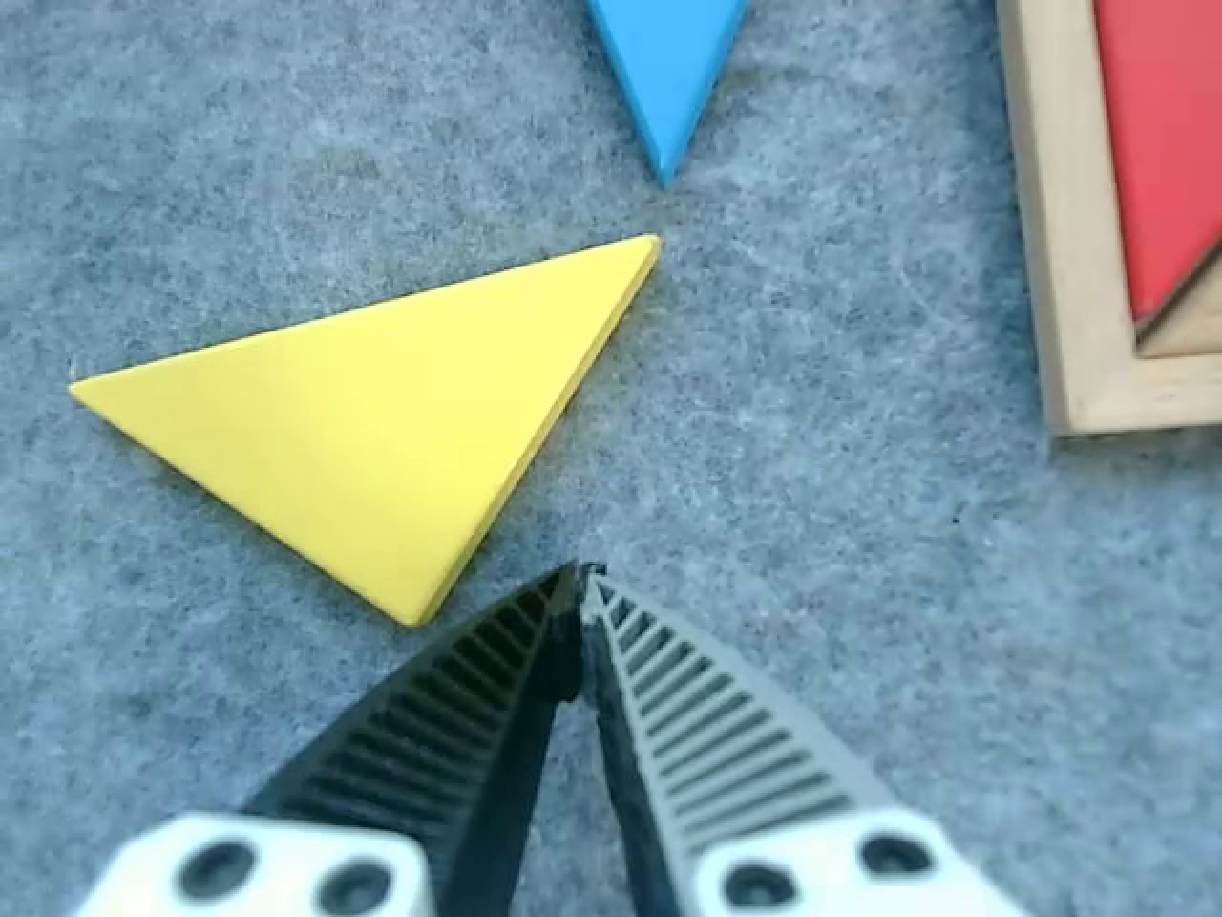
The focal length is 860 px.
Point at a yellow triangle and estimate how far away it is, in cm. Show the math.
Position in the image: (382, 430)
Edge pixels: (362, 308), (439, 606)
Apparent size = √((439 − 362)² + (606 − 308)²) = 308 px
Actual size ≈ 4.5 cm
Distance from the camera = focal length × actual size / apparent size = 860 × 4.5 / 308 = 12.6 cm
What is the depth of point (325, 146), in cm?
13.7
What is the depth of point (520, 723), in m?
0.098
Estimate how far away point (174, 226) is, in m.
0.139
